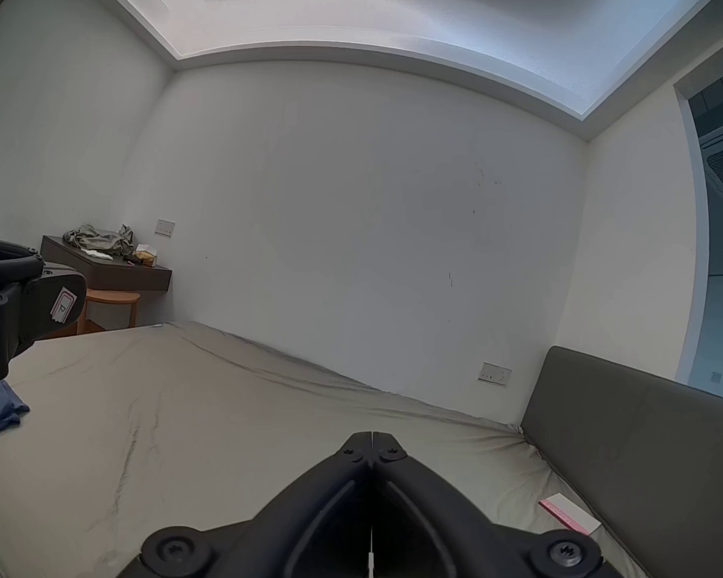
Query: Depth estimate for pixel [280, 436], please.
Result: 72.3 centimeters
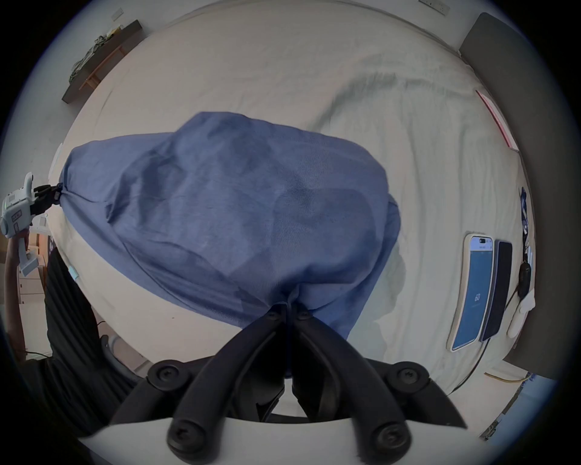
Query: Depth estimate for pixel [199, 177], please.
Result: 13.0 centimeters
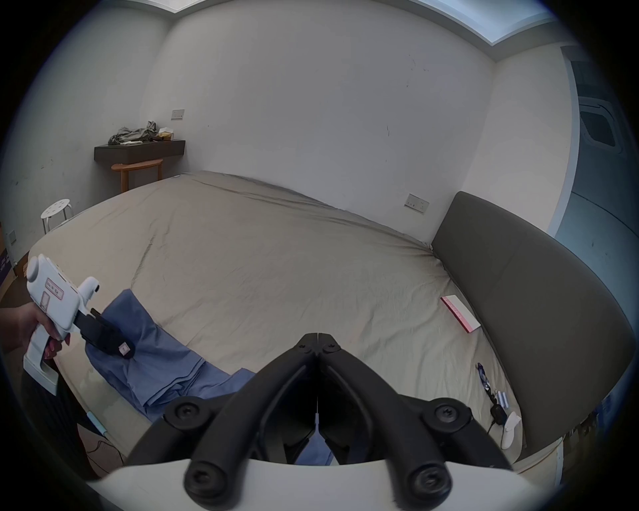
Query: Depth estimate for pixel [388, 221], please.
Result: 134.0 centimeters
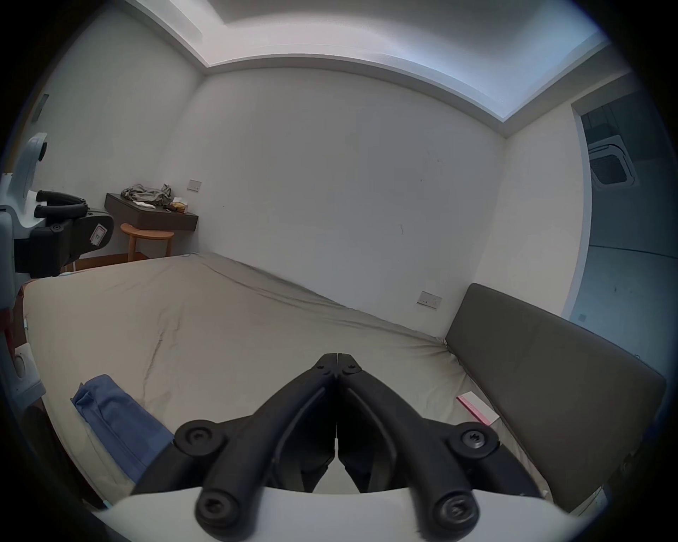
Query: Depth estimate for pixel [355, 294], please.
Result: 140.9 centimeters
